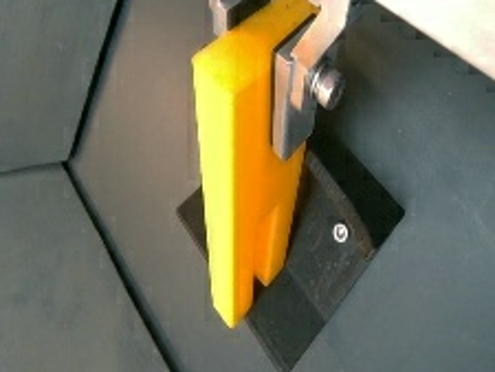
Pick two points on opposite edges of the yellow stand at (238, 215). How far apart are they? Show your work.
Real size ≈ 15.1 cm
Edges: (229, 324), (256, 15)
Size in pixels = √((256 - 229)² + (324 - 15)²) = 310 px
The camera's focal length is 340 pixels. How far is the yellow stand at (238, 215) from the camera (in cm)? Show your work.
Depth = focal length × real size / size in pixels = 340 × 15.1 / 310 = 16.6 cm
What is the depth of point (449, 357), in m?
0.20
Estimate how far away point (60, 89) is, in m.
0.36
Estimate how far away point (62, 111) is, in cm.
37.0
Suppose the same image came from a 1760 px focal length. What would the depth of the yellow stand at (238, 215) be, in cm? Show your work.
Depth = focal length × real size / size in pixels = 1760 × 15.1 / 310 = 85.7 cm
